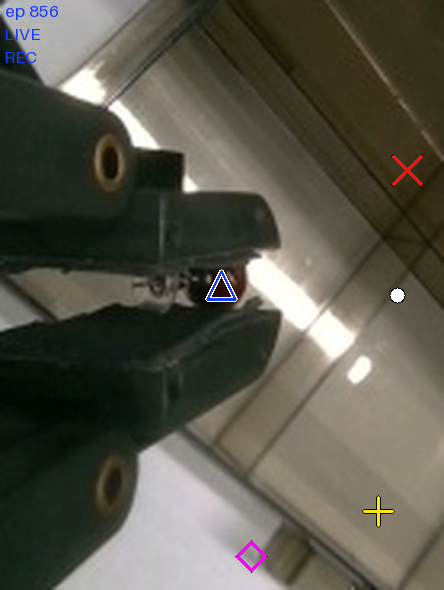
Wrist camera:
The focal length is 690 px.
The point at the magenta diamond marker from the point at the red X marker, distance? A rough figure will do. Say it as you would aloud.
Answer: ninety-seven millimetres
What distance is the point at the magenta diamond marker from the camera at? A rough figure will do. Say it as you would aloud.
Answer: one hundred seventy-one millimetres
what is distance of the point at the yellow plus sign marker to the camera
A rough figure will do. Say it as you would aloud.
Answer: one hundred eighty-three millimetres
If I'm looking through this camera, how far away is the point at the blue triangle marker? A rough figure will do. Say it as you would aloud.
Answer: ninety-three millimetres
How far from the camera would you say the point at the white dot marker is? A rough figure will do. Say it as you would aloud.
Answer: one hundred seventy-six millimetres
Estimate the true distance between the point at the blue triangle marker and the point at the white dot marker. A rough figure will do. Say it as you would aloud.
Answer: ninety-five millimetres
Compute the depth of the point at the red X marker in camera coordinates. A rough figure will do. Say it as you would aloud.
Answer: one hundred forty-three millimetres
